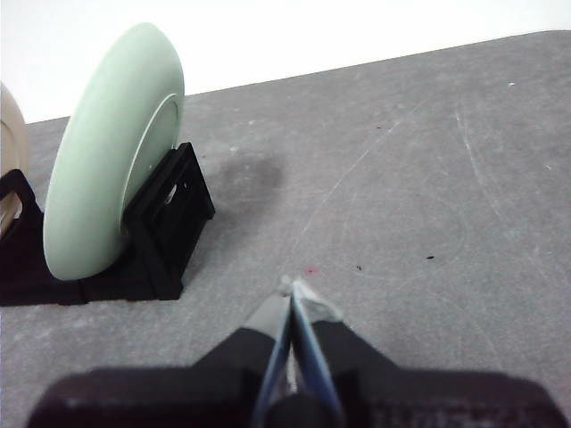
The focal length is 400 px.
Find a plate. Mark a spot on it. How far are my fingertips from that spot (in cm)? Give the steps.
Where the fingertips would meet: pixel (292, 290), depth ≈ 13.4 cm
Plate: pixel (123, 125), depth ≈ 23.2 cm
Forward = object depth - fingertip depth = 23.2 - 13.4 = 9.8 cm
Right of the fingertips ≈ -9.7 cm
Down from the fingertips ≈ -7.6 cm
Straight-line distance = sqrt(forward^2 + right^2 + down^2) = sqrt(9.8^2 + (-9.7)^2 + (-7.6)^2) = 15.7 cm
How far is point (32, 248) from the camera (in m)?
0.393
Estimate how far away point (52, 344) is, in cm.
29.5
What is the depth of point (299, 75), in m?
0.743
